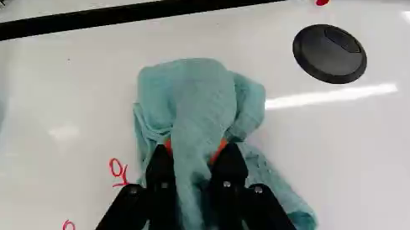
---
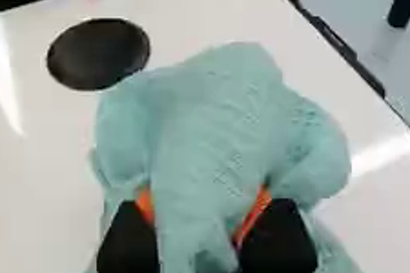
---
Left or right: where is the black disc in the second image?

left

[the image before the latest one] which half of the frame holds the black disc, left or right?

right

